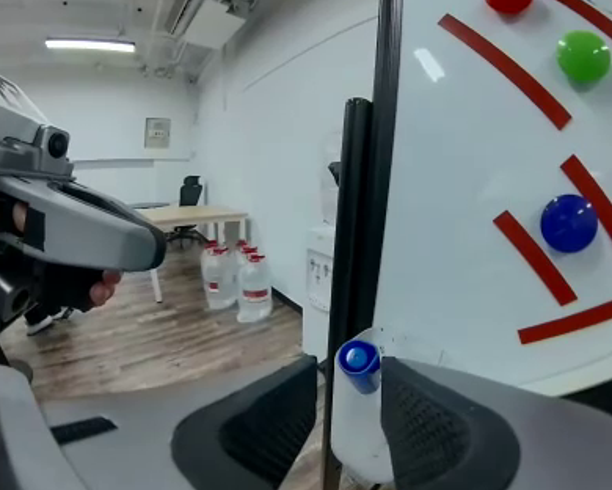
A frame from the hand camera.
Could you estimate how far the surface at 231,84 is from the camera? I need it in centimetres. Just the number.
267.5
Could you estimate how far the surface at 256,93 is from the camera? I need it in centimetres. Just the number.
219.1
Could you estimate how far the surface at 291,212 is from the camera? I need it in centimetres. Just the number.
190.9
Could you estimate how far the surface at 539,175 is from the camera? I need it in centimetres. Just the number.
8.4
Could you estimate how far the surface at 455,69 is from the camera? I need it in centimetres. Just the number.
10.6
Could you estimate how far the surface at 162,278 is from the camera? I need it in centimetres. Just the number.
268.7
